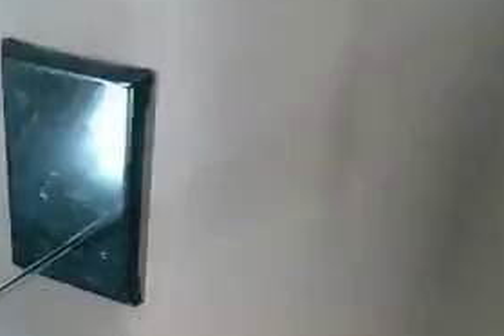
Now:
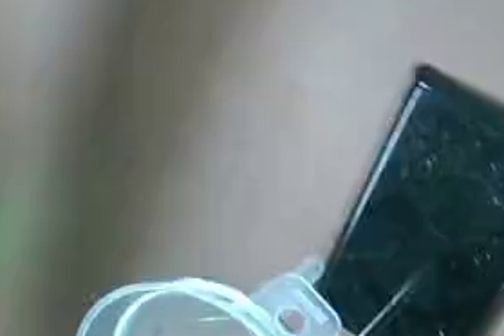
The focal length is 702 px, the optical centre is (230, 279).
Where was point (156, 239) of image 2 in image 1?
out of view
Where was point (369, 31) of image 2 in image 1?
out of view
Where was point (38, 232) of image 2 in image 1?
out of view
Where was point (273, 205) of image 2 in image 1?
out of view
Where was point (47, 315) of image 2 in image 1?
out of view
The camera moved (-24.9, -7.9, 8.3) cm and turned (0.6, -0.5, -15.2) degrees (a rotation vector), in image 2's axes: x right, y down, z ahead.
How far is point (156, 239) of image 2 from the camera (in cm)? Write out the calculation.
Same point in image 1: out of view, so can't triangulate
Depth by eye ≈ 64.4 cm
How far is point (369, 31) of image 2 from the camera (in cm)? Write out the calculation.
Same point in image 1: out of view, so can't triangulate
Depth by eye ≈ 48.9 cm
